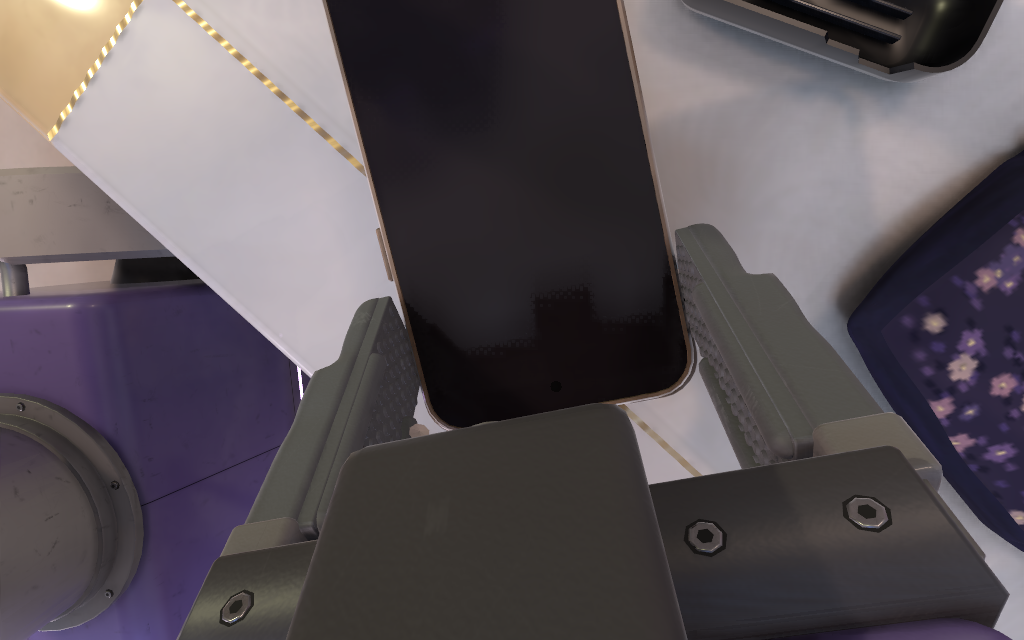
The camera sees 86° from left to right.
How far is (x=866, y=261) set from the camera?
245 mm

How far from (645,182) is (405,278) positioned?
2.83 inches

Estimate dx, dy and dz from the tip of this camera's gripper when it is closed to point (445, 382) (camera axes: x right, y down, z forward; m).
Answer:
(-0.027, 0.023, 0.003)

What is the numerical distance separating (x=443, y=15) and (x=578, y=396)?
4.35 inches

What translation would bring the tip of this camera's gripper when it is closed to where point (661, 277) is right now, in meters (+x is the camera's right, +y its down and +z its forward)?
(0.033, -0.007, -0.009)

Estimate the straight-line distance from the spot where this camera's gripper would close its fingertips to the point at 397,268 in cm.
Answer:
4.2

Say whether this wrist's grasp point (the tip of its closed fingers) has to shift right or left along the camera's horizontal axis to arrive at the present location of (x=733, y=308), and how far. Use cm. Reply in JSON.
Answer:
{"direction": "right", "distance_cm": 3.8}

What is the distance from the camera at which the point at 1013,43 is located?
0.743 feet

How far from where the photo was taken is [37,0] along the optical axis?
0.886ft

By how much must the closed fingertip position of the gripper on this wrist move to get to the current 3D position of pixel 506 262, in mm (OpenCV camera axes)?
(-9, -11, -4)

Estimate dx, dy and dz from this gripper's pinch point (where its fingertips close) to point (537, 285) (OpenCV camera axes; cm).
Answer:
(0.0, -0.5, -0.4)

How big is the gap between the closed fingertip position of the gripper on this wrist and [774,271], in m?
0.15

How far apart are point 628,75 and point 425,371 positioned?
9.9cm

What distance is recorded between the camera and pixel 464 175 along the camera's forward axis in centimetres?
15.2

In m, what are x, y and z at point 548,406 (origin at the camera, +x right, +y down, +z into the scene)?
(0.011, 0.025, 0.158)

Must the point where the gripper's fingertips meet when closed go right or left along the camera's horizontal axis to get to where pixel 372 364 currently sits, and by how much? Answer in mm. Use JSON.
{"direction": "left", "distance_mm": 41}

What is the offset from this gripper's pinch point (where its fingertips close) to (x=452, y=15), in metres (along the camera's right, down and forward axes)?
(-0.024, -0.077, -0.011)

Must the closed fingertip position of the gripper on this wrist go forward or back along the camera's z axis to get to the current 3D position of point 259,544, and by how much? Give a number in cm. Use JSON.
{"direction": "back", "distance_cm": 6.7}

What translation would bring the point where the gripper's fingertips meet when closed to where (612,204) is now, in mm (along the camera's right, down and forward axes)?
(20, -27, -10)

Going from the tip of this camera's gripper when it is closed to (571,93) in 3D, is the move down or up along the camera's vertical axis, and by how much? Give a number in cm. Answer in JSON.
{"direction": "up", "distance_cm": 5.5}
